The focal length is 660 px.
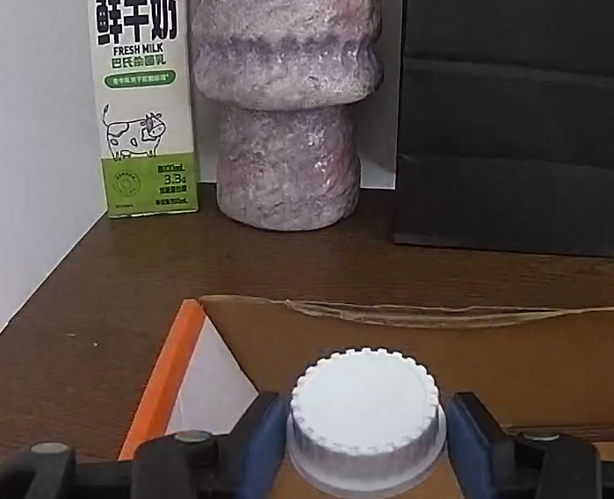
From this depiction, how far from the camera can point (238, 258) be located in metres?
0.438

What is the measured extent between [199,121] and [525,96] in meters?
0.234

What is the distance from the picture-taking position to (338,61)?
407 millimetres

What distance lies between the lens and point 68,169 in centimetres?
59.6

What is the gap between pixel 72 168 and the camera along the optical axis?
594mm

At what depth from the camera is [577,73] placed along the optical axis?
385mm

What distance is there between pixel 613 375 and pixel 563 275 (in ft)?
0.538

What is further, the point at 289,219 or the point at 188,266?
the point at 289,219

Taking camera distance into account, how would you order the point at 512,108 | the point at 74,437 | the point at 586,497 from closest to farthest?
the point at 586,497
the point at 74,437
the point at 512,108

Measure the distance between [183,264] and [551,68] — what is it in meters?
0.272

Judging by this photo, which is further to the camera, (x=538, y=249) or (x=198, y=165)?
(x=198, y=165)

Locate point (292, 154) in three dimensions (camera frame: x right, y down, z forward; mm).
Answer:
(-10, -64, 442)

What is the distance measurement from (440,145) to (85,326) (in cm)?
24.9

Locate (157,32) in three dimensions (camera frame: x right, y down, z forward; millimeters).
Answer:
(-106, -150, 433)

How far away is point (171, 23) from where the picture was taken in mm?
432

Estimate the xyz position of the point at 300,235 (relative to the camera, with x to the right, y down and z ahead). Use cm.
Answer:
(-0.4, -1.0, 46.5)

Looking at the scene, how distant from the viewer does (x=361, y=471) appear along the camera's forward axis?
135 millimetres

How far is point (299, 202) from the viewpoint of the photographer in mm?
457

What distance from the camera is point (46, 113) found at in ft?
1.879

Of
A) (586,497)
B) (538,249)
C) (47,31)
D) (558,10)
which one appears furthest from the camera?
(47,31)

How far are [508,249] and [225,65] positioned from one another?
22.8 centimetres

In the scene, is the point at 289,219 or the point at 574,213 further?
the point at 289,219

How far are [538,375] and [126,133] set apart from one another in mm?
334
